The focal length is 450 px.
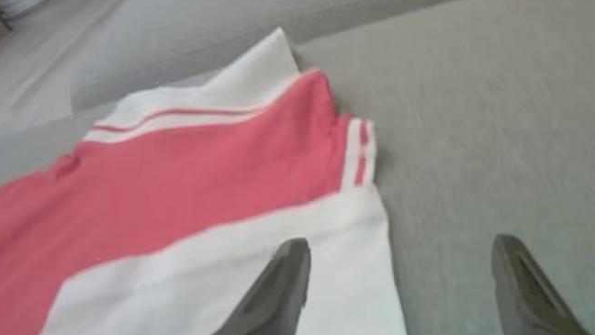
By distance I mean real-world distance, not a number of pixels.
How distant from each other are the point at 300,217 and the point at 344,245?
2.5 centimetres

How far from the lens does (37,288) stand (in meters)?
0.226

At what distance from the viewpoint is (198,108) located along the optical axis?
0.276 meters

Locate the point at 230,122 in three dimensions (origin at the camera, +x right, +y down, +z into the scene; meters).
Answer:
(-0.034, -0.024, 0.261)

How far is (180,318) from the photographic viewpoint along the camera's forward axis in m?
0.173

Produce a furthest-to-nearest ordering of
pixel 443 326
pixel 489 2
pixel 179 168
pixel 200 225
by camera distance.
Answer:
pixel 489 2
pixel 179 168
pixel 200 225
pixel 443 326

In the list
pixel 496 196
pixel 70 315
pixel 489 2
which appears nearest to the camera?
pixel 496 196

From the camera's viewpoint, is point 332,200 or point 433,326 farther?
point 332,200

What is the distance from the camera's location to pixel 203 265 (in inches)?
7.22

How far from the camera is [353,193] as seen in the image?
184 millimetres

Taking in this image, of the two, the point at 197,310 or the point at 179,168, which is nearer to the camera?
the point at 197,310

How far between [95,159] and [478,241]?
0.227 meters

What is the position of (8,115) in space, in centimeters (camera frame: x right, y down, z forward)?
(-99.1, -17.4, 182.6)

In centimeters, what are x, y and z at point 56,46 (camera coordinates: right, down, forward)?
(-106.6, -53.7, 236.0)

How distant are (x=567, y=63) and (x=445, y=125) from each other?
71 millimetres

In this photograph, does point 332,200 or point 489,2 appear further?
point 489,2

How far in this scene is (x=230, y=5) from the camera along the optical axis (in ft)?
1.910

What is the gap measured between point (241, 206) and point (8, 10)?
3.574 metres

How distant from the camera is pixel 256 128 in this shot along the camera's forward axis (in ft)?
0.787

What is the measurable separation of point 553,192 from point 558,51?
10.2 centimetres

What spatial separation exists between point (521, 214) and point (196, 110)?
19.0cm

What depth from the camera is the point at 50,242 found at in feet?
0.819

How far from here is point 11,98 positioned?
6.488 feet
